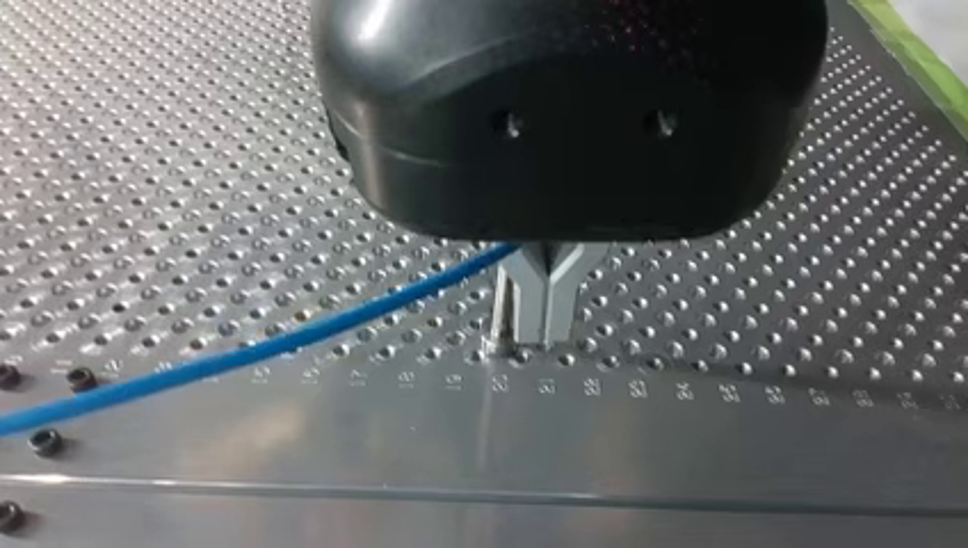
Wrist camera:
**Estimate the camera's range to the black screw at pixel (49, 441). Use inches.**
10.0 inches

